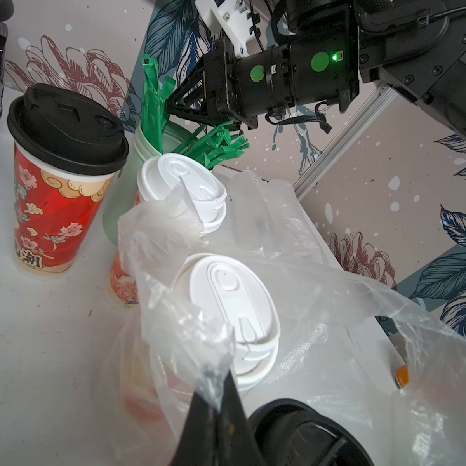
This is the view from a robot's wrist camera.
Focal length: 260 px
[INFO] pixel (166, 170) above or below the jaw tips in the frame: Above.
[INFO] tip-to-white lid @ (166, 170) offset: 1.6 inches left, 1.0 inches up, 6.4 inches forward.
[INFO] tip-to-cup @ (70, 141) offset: 4.0 inches left, 2.2 inches up, 5.2 inches forward.
